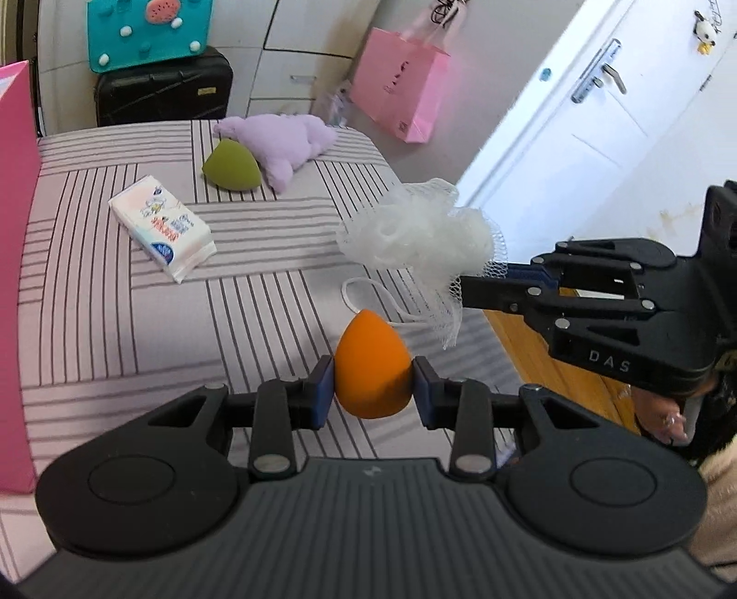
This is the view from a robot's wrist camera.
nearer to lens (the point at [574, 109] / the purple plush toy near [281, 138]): the purple plush toy near [281, 138]
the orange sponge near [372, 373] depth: 14.5 centimeters
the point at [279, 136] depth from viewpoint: 29.1 centimeters
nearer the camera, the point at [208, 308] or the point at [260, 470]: the point at [260, 470]
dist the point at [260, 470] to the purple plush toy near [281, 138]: 29.7 centimeters
